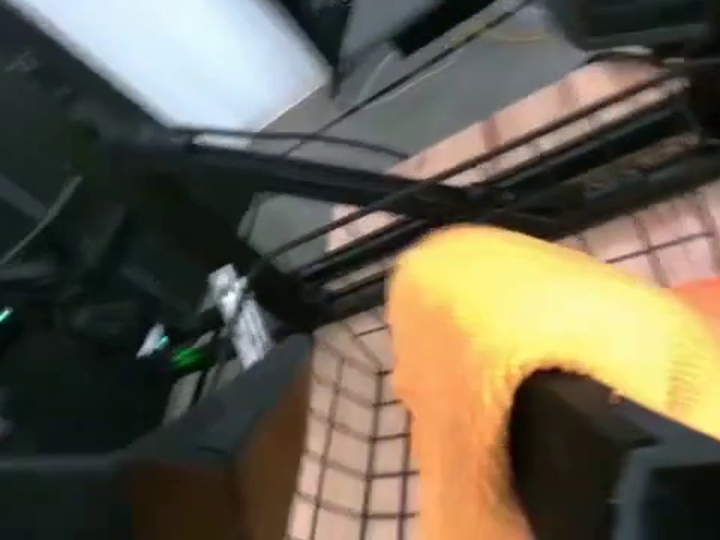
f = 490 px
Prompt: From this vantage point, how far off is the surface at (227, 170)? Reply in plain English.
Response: The distance between the lens and the surface at (227, 170) is 32.1 cm.

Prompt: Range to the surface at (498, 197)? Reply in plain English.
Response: The surface at (498, 197) is at a depth of 33.0 cm.

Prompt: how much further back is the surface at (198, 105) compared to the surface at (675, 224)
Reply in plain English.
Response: The surface at (198, 105) sits deeper in the scene than the surface at (675, 224), by 204.1 cm.

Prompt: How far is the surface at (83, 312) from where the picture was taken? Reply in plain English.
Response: Seen from the camera, the surface at (83, 312) lies at a depth of 49.9 cm.

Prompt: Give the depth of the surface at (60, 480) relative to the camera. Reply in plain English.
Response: From the lens, the surface at (60, 480) is about 3.5 cm away.

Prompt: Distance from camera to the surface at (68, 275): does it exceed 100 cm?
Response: no

